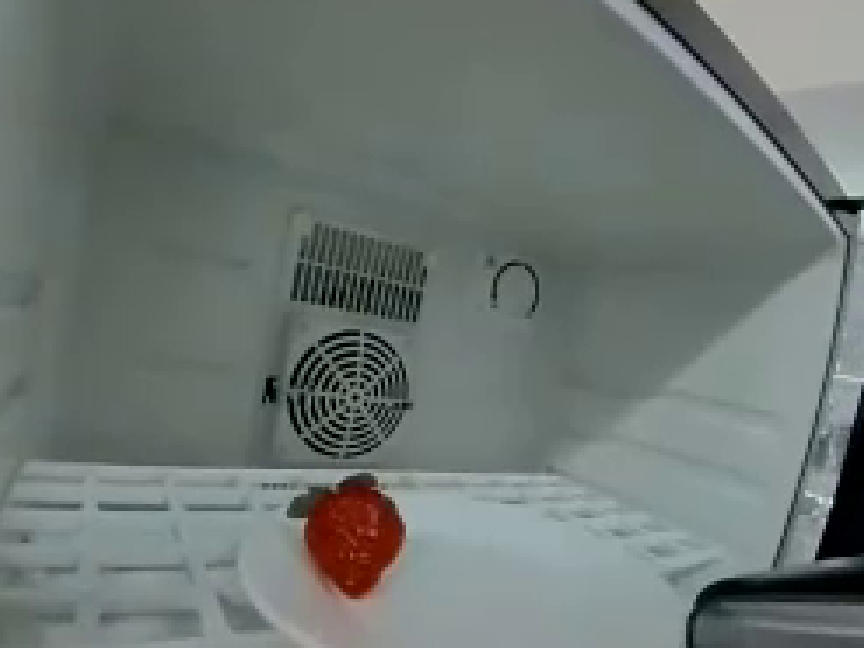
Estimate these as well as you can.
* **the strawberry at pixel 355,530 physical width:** 3.1 centimetres
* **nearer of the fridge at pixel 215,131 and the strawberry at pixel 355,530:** the strawberry
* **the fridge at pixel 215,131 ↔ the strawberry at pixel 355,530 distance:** 21.8 centimetres
